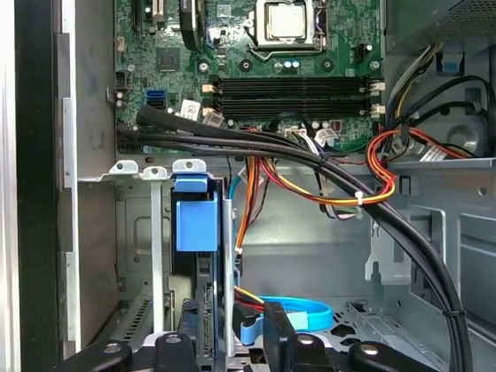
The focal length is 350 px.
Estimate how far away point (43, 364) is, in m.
0.17
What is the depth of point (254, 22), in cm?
32.0
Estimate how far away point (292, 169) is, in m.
0.34
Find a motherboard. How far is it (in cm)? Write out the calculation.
Pixel: (232, 43)
Edge pixels: (115, 54), (381, 54)
Size in the image = 381 − 115 = 266 px
Real size ≈ 24.5 cm
Depth = focal length × real size ÷ size in the image = 350 × 24.5 ÷ 266 = 32.2 cm
